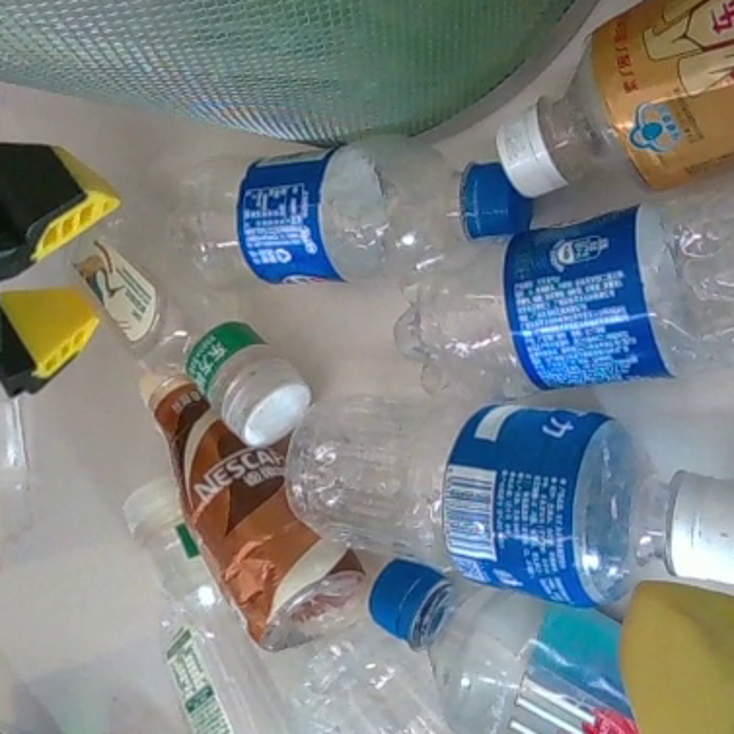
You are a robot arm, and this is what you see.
**What is the depth gap between the gripper fingertips and the plastic bottles @ (516, 499), along the approach direction only (meters)?**
0.12 metres

**Tell me how to nudge the arm so it's aiming right at the red-and-gold bottle @ (731, 14). Report lengths in meters.**
0.12 metres to the right, 0.06 metres up

**how far do I still have to push forward to be even with the brown bottle @ (232, 499)
Report lengths in meters.**
0.20 metres

**I need the approach-axis distance from the fingertips to the red-and-gold bottle @ (731, 14). Report lengths in meters.**
0.15 metres

